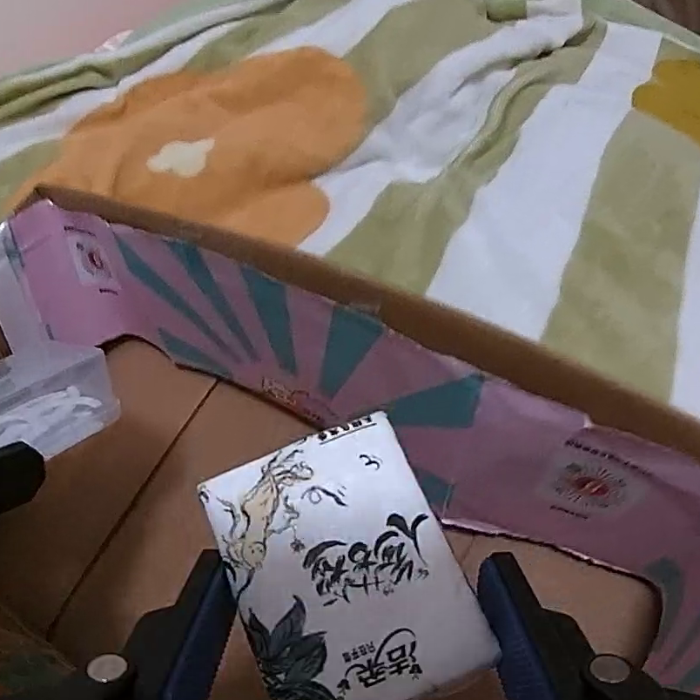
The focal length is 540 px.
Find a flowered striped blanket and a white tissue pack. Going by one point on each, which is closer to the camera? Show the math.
Flowered striped blanket: at (500, 138), depth: about 35.3 cm
White tissue pack: at (360, 615), depth: about 9.9 cm
Compare the depths: 9.9 < 35.3
Answer: white tissue pack
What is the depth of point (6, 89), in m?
0.304
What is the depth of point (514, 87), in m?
0.361
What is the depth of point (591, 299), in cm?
26.6
